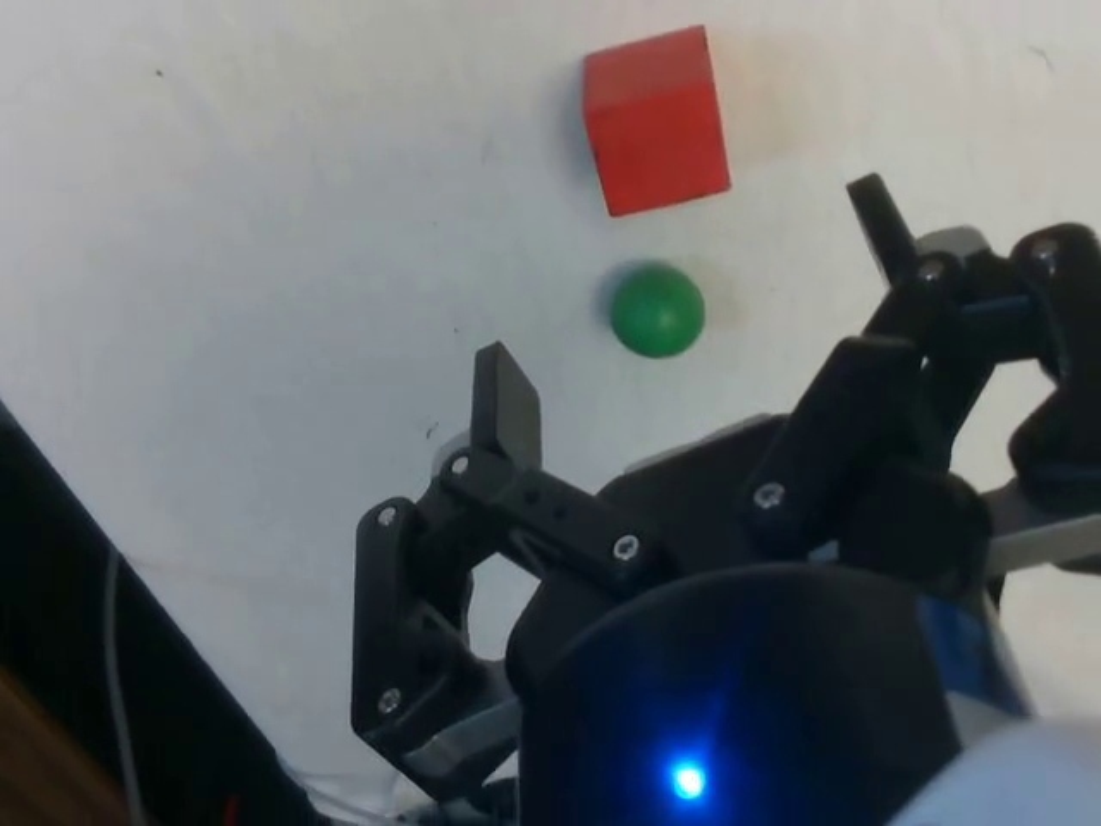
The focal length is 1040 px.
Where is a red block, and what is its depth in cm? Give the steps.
Location: (651, 102)
Edge pixels: (637, 41), (673, 204)
Apparent size = √((673 − 637)² + (204 − 41)²) = 167 px
Physical size ≈ 6.6 cm
Depth = focal length × physical size ÷ apparent size = 1040 × 6.6 ÷ 167 = 41.1 cm
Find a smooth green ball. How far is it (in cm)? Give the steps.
Location: (656, 302)
Edge pixels: (625, 279), (691, 345)
Apparent size = √((691 − 625)² + (345 − 279)²) = 93 px
Physical size ≈ 4.3 cm
Depth = focal length × physical size ÷ apparent size = 1040 × 4.3 ÷ 93 = 48.1 cm
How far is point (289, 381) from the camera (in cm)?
55.5
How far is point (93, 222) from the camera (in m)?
0.493
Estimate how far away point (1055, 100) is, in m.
0.433
